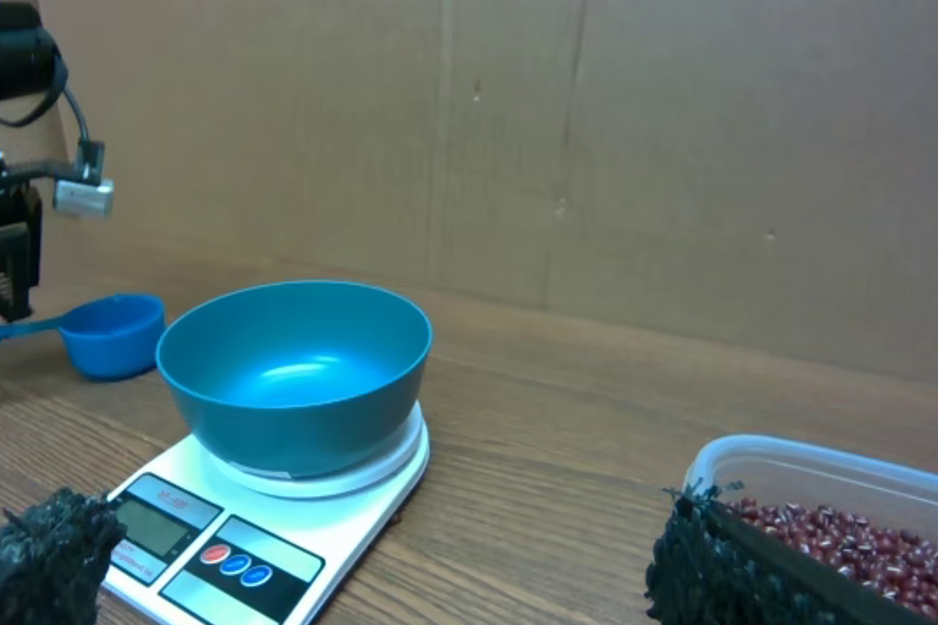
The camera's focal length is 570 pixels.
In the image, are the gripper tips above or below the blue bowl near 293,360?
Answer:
The gripper tips appear below the blue bowl near 293,360 in the image.
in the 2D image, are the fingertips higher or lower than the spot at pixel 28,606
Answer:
The fingertips are higher in the 2D image.
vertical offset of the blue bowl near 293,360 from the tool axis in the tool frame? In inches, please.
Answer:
Go 6 inches down.
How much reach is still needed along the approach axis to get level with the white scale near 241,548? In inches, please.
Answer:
6 inches forward.
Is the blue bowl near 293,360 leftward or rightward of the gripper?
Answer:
Should be left.
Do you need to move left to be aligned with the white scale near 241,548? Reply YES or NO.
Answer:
YES
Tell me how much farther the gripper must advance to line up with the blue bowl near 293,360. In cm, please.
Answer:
Around 31 centimeters forward.
